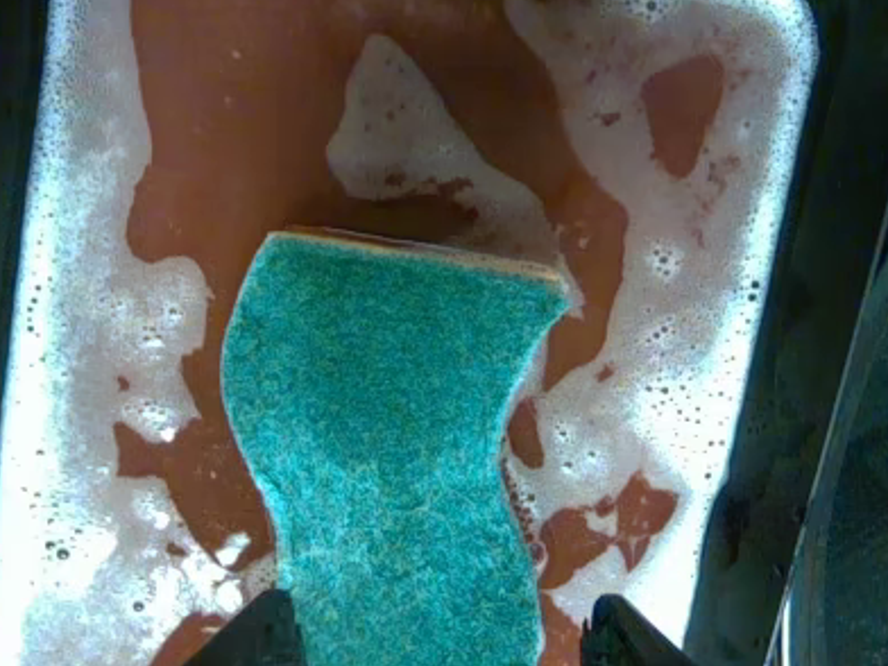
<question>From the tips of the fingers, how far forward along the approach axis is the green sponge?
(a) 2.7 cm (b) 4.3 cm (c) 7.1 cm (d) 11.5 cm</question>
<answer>(c)</answer>
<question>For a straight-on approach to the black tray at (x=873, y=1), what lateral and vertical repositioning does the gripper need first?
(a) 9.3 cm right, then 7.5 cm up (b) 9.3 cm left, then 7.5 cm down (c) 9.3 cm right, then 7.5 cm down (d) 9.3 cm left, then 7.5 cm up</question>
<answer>(a)</answer>
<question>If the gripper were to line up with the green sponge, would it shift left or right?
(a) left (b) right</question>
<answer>(a)</answer>
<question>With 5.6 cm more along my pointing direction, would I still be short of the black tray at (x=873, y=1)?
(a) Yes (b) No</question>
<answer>(a)</answer>
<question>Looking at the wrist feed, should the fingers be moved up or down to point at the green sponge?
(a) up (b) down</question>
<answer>(a)</answer>
